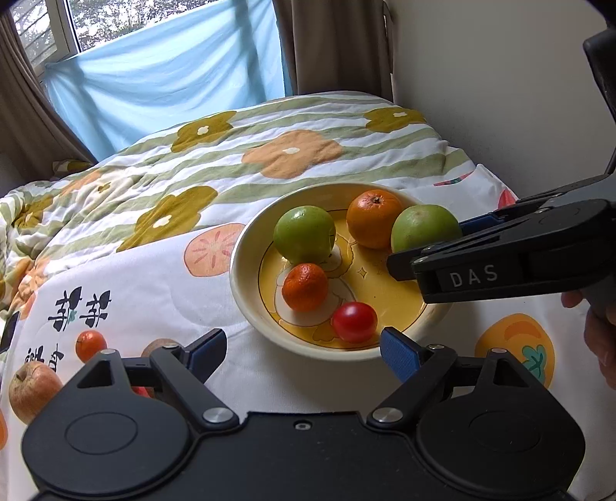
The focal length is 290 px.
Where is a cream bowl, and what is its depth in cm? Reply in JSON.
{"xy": [246, 246], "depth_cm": 27.0}
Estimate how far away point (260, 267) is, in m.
0.276
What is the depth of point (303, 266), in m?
0.230
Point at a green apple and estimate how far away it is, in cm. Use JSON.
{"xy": [303, 233], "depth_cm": 24.4}
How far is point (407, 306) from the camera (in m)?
0.230
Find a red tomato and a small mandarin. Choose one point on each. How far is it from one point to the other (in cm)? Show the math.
Red tomato: at (354, 321), depth: about 20.3 cm
Small mandarin: at (304, 287), depth: about 22.1 cm
Offset across the image: about 4.3 cm
Depth offset = 22.1 - 20.3 = 1.8 cm
Distance = sqrt(offset across the image^2 + depth offset^2) = sqrt(4.3^2 + 1.8^2) = 4.7 cm
